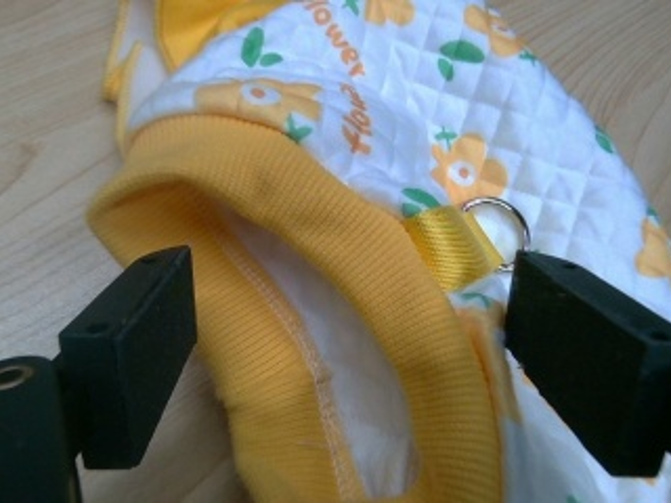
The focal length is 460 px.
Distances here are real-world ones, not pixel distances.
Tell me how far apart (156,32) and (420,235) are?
0.394 feet

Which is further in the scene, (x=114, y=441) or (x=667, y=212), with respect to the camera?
(x=667, y=212)

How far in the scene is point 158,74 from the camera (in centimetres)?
15.0

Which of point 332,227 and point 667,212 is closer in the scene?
point 332,227

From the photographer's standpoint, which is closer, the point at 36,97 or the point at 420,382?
the point at 420,382

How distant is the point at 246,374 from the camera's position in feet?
0.344

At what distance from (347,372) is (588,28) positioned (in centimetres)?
22.6

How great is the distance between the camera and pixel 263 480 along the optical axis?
102 mm

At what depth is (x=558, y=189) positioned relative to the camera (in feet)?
0.486

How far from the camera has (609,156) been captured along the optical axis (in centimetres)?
14.9

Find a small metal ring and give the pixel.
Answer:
(495,221)

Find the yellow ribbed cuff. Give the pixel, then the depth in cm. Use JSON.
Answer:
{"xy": [334, 260], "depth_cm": 9.7}

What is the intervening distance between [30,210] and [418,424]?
0.388 feet

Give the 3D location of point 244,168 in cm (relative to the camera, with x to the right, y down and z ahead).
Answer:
(-2.0, -1.8, 9.7)

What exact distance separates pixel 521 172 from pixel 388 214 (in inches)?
2.78

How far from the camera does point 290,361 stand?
0.348 ft

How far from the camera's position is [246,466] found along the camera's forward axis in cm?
10.4

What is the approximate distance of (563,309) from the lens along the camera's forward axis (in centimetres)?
7.9

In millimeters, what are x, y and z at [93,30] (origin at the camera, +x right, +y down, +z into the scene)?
(-86, -79, 156)
